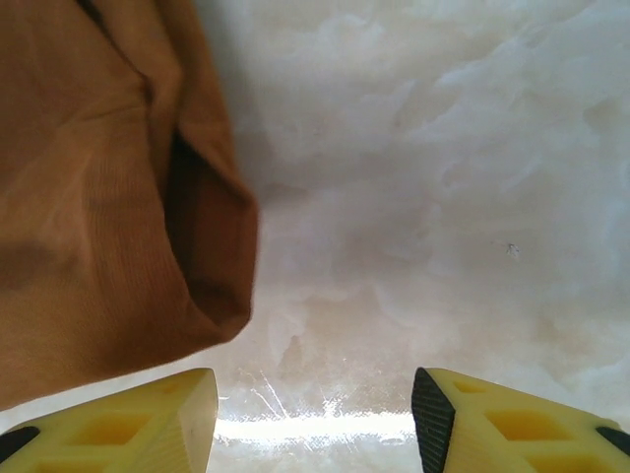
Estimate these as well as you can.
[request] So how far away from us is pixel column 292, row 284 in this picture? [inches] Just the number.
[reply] 6.4
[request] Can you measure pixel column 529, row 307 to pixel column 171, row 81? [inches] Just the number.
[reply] 6.2
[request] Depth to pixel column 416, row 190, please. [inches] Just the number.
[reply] 6.0
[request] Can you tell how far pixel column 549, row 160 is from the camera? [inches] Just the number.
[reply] 5.7
